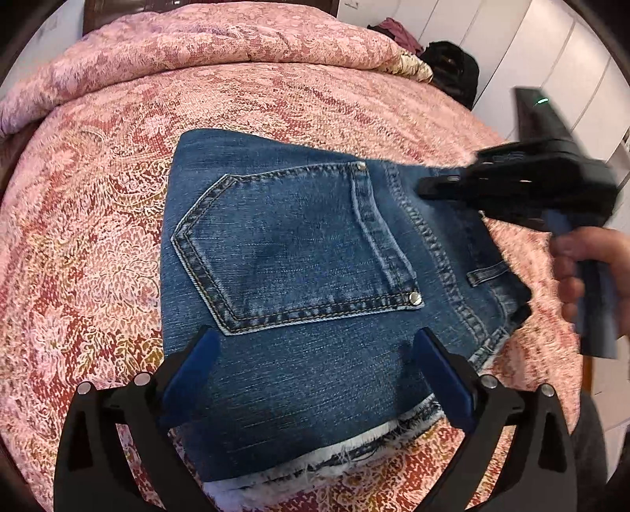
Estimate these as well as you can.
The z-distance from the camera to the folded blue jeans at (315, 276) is 13 centimetres.
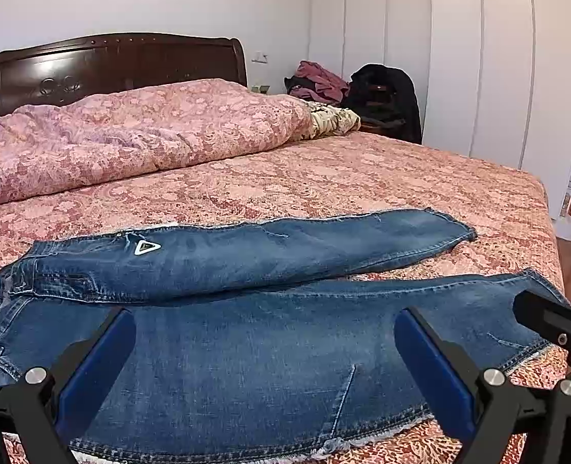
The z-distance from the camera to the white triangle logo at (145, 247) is 44 centimetres.
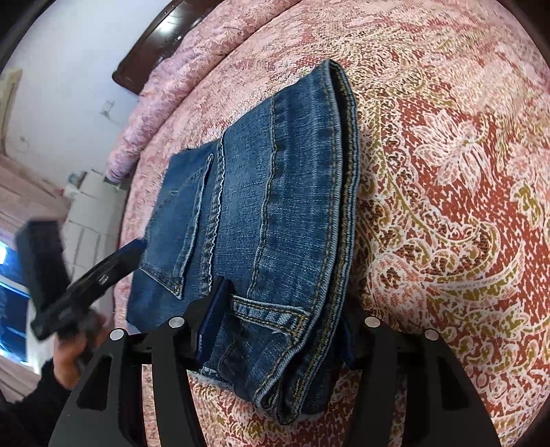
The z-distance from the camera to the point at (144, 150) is 70 centimetres.
